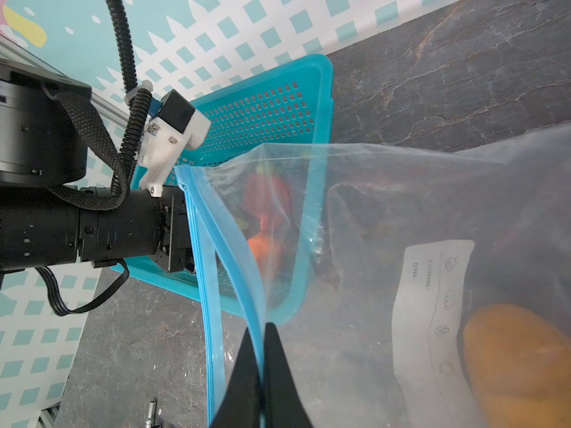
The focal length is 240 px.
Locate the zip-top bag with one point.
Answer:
[407, 193]

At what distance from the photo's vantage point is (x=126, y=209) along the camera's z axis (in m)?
0.179

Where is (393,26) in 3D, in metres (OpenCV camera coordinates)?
(0.161, -0.265, 0.368)

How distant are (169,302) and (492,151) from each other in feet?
1.602

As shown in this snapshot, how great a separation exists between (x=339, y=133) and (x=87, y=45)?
22.23 inches

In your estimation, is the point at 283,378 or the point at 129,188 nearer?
the point at 283,378

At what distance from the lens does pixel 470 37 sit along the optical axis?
29.3cm

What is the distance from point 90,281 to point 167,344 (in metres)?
0.403

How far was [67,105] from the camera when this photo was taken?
11.8cm

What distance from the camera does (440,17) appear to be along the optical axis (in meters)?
0.318

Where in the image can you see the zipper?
(213, 351)

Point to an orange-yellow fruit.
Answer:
(526, 363)

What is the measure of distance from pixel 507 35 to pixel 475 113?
8.9 cm

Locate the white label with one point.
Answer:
[433,308]

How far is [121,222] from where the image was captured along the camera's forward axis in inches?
6.94

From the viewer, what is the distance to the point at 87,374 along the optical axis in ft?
1.569

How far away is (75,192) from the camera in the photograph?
0.488 ft

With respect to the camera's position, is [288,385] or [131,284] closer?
[288,385]

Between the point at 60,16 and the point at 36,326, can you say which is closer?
the point at 60,16

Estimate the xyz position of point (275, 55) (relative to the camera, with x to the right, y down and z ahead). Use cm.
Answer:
(-2.1, -28.7, 45.2)

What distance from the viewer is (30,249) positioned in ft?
0.457
